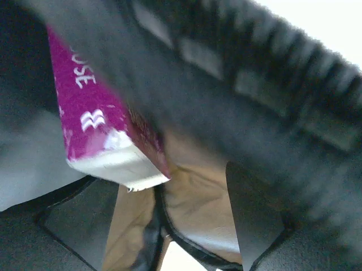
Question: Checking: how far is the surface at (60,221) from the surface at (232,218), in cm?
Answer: 12

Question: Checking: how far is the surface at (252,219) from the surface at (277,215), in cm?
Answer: 3

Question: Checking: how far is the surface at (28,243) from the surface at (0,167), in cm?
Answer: 13

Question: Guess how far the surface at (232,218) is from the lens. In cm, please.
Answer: 16

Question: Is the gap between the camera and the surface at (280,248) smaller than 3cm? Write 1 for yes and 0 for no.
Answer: 0

